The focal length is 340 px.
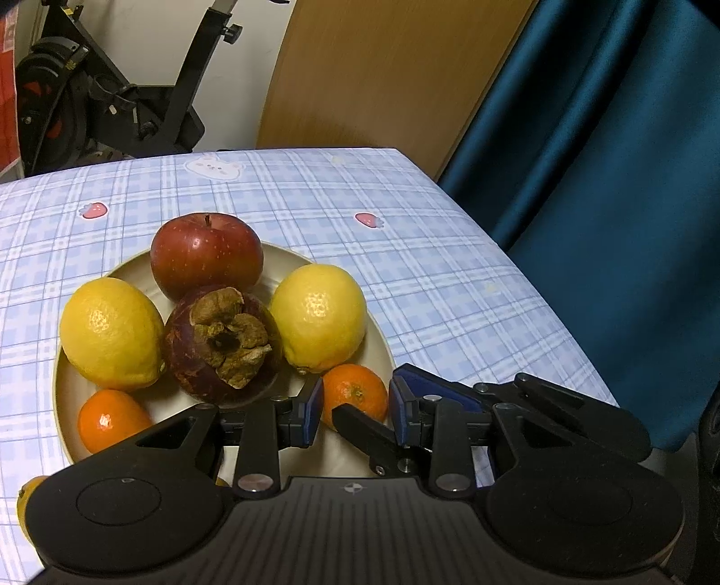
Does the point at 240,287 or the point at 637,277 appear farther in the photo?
the point at 637,277

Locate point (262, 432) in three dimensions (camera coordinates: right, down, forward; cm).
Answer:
(-2.6, 3.4, 8.0)

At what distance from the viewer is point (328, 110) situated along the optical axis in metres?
0.452

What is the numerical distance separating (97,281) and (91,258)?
9.1cm

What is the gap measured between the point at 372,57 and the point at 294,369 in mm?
440

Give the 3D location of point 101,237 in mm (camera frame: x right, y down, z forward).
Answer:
(-201, -49, 198)

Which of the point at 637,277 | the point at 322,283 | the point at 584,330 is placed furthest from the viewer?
the point at 584,330

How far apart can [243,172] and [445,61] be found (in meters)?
0.337

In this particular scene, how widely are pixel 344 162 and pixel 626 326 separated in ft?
1.386

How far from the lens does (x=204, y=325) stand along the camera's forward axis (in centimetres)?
12.5

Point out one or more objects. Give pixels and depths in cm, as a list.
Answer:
- dark mangosteen [221, 342]: 12.6 cm
- red apple [207, 257]: 15.4 cm
- round cream plate [126, 270]: 17.2 cm
- desk [428, 279]: 29.4 cm
- tall wooden panel [383, 77]: 41.5 cm
- tangerine [356, 383]: 16.2 cm

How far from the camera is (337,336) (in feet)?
0.554

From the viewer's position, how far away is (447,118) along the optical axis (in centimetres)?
46.4

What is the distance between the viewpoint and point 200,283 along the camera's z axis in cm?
15.6

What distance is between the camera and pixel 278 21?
2.401 feet

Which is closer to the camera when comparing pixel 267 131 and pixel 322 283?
pixel 322 283

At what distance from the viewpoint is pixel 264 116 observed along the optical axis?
0.450 m

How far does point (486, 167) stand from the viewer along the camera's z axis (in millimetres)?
498
